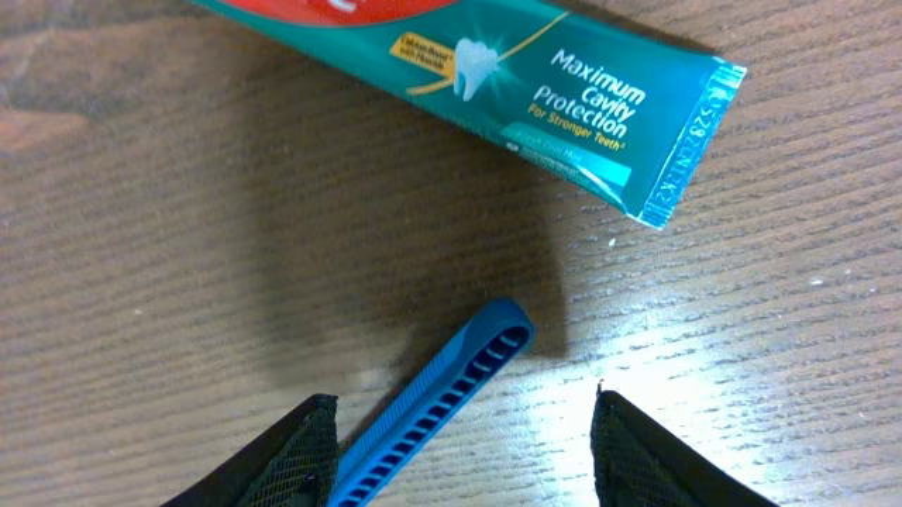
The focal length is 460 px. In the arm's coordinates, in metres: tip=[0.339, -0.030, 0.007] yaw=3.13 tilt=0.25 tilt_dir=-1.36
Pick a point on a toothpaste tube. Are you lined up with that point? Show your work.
Toothpaste tube: pixel (599, 100)
Spot straight below the gripper: (451, 400)
Error right in the picture ≈ 0.027 m
Error up in the picture ≈ 0.063 m
Picture right, in the arm's axes = (cos(yaw), sin(yaw)) = (cos(3.13), sin(3.13)) = (-1.000, 0.012)
Picture up, in the arm's axes = (-sin(yaw), cos(yaw)) = (-0.012, -1.000)
Move = error right × picture right + error up × picture up = 0.027 × (-1.000, 0.012) + 0.063 × (-0.012, -1.000) = (-0.028, -0.063) m
Target = tip + move = (0.339, -0.030) + (-0.028, -0.063) = (0.311, -0.093) m
Length of the move = √((-0.028)² + (-0.063)²) = 0.069 m
Lined up (within 0.02 m)? 0.069 ≥ 0.02, so no
